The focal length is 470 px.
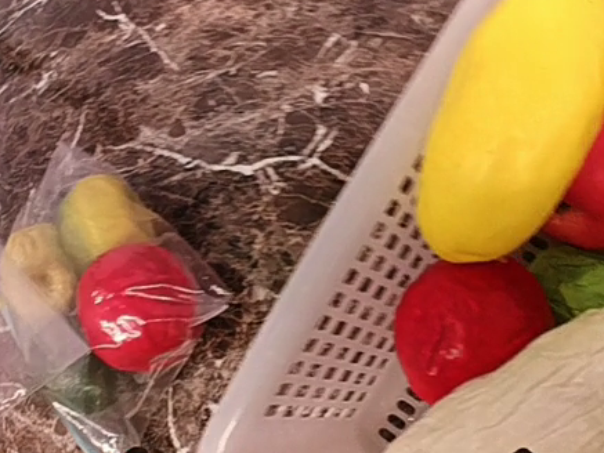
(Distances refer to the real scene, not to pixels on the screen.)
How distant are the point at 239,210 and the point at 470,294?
178 mm

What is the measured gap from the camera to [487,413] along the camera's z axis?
13.6 centimetres

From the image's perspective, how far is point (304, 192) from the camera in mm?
297

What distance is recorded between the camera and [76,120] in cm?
40.0

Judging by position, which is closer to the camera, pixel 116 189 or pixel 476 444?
pixel 476 444

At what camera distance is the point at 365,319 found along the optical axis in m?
0.20

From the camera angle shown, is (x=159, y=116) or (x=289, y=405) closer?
(x=289, y=405)

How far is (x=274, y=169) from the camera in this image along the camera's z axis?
0.31 meters

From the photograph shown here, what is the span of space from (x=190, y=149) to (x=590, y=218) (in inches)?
10.53

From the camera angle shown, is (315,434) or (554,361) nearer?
(554,361)

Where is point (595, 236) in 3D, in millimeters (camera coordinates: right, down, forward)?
(131, 4, 185)

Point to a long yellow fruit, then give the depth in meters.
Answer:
(521, 115), 0.131 meters

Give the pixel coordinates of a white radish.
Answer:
(535,406)

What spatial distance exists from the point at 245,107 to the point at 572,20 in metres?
0.25

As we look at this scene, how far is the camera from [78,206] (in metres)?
0.27

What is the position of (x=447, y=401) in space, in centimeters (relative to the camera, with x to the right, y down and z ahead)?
(5.0, 6.1, 15.3)

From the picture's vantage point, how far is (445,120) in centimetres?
14.8

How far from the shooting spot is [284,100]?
32.0 centimetres

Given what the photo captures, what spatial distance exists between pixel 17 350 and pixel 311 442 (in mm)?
173
